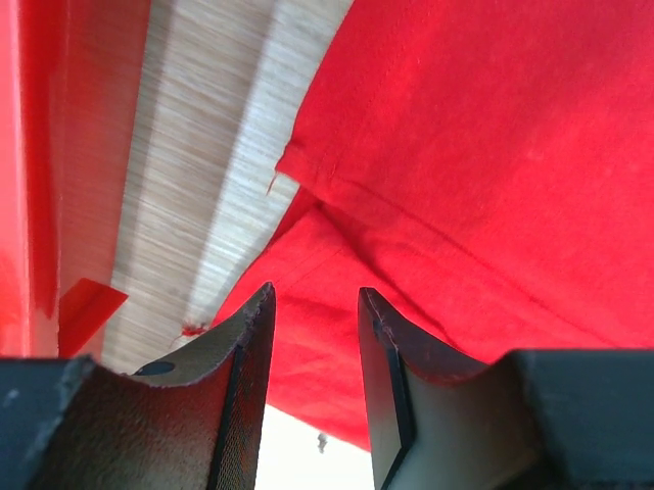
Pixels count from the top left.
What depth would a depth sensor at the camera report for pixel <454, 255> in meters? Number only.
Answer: 0.162
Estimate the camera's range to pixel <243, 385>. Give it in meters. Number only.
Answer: 0.090
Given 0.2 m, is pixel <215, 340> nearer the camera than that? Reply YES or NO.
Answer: YES
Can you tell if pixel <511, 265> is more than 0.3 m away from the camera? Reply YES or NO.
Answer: NO
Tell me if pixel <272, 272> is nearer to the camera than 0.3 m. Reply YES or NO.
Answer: YES
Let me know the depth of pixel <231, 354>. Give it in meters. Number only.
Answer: 0.086
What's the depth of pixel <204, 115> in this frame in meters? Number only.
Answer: 0.156
